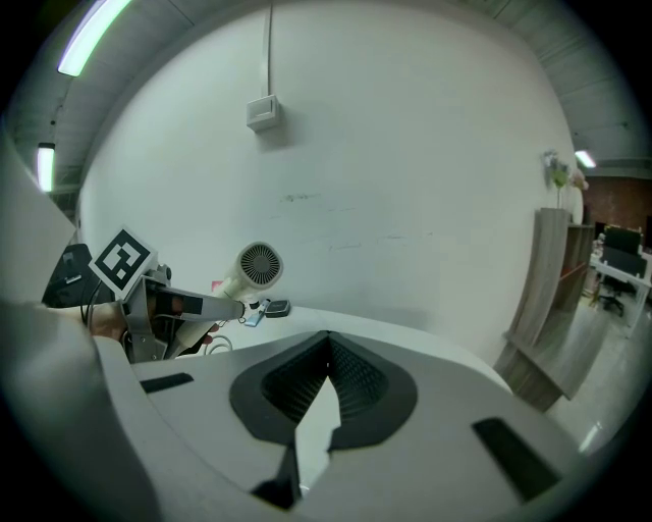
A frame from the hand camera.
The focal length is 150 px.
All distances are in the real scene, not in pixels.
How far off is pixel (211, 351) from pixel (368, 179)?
Somewhere around 57.9 centimetres.
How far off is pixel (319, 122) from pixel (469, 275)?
Somewhere around 65.8 centimetres.
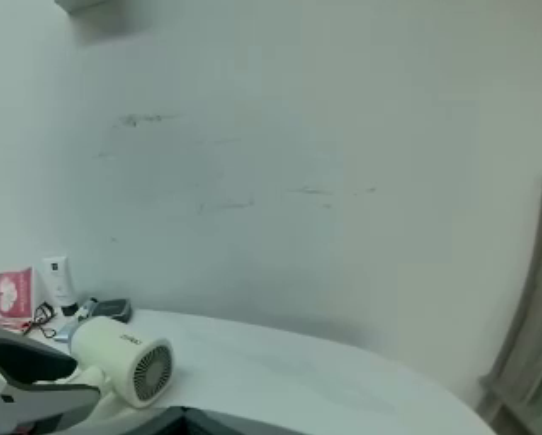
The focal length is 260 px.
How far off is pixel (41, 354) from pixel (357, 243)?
Somewhere around 48.4 centimetres.
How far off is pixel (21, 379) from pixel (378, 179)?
Somewhere around 55.8 centimetres.
